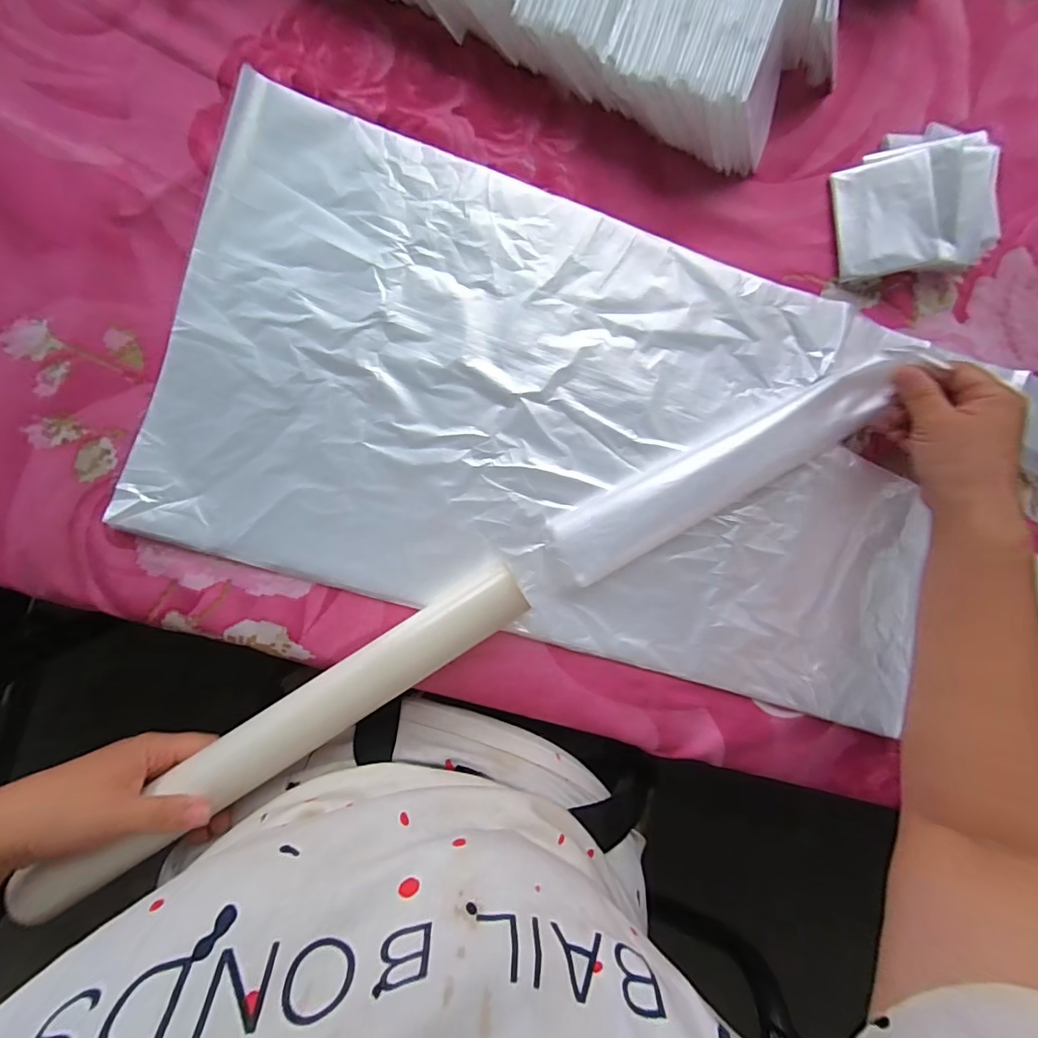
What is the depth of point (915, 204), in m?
0.339
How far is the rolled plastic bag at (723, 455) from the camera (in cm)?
33.9
